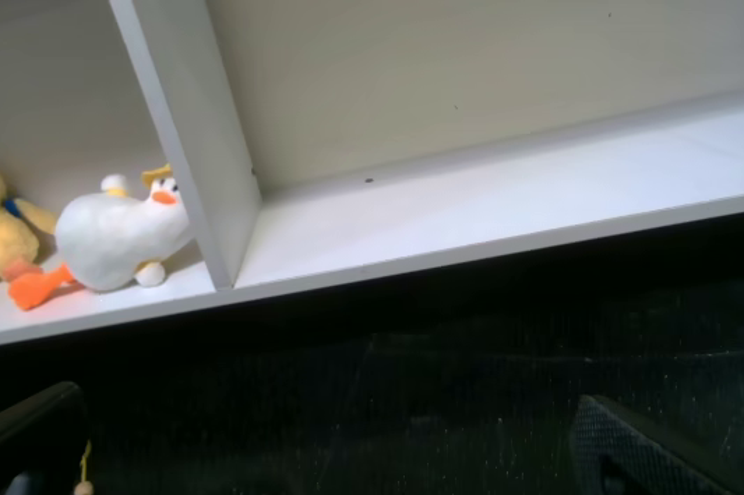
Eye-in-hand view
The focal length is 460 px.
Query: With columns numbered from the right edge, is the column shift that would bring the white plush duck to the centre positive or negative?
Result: Negative.
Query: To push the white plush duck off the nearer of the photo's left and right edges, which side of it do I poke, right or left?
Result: Right.
